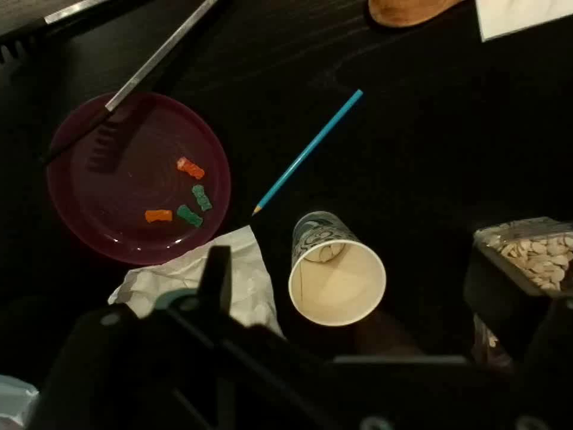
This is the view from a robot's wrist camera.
Can you tell how far the spot at pixel <511, 162> is from the camera (mm)? Roughly is fine. Return JSON.
Answer:
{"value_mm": 496}
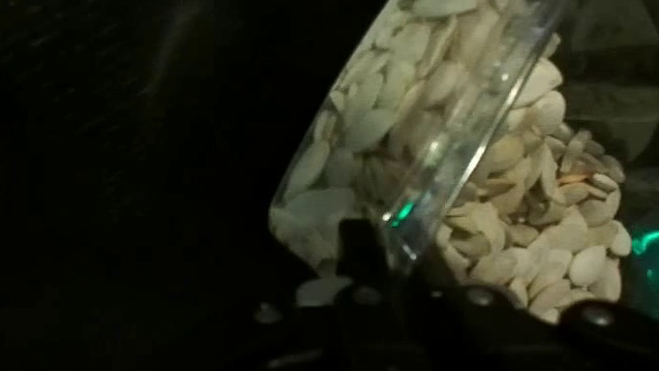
Can you tell how far the spot at pixel <132, 317> is from the camera (mm)? Roughly is fine. Return JSON.
Answer:
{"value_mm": 253}
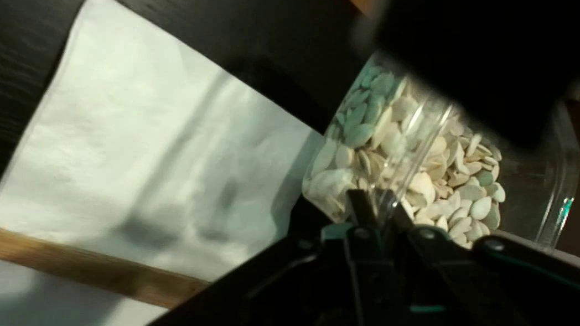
Can you tell how far the spot at pixel <89, 278> is from the camera (mm)? Roughly is fine. Return JSON.
Answer:
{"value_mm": 208}
